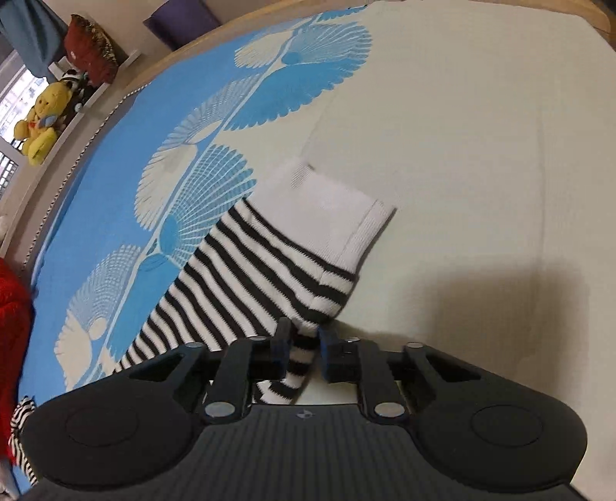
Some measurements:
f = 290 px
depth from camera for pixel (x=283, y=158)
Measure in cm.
about 26 centimeters
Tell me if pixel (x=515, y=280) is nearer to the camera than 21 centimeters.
yes
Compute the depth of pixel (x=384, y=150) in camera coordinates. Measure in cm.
about 22 centimeters
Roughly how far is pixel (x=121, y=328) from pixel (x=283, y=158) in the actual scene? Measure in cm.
about 25 centimeters
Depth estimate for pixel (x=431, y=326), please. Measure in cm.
about 15 centimeters
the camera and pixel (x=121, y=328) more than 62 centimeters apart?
no
